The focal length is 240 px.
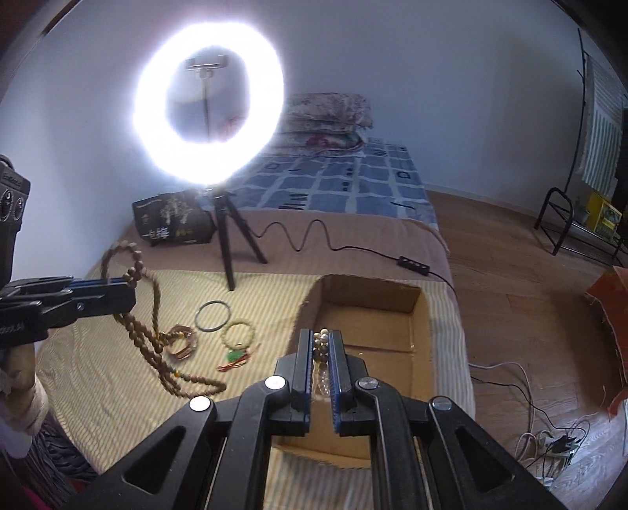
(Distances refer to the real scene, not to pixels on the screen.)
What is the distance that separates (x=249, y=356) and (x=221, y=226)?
226mm

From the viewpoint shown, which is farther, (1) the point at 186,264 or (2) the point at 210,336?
(1) the point at 186,264

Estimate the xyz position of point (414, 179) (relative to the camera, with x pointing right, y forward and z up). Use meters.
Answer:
(0.407, 0.887, 0.386)

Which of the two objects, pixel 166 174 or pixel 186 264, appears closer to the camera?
pixel 186 264

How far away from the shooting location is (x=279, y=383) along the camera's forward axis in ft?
0.25

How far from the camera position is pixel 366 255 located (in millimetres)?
504

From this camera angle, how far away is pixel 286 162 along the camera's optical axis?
1046 millimetres

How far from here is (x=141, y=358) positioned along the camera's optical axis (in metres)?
0.32

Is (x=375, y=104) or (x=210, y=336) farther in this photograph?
(x=375, y=104)

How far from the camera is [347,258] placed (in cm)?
49.8

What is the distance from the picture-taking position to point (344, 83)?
3.832 feet

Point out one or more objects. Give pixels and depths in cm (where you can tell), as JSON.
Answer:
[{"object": "tripod", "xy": [224, 243], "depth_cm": 41.5}, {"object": "blue checked quilt", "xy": [345, 181], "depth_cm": 84.9}, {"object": "lit ring light", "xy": [208, 104]}]

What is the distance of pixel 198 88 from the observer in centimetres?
78.4

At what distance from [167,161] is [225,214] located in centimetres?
14.6

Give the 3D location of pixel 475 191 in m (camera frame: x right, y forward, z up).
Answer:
(1.167, 1.414, 0.592)

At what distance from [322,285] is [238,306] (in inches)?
6.13

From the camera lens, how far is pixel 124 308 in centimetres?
11.2

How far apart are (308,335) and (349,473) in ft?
0.78
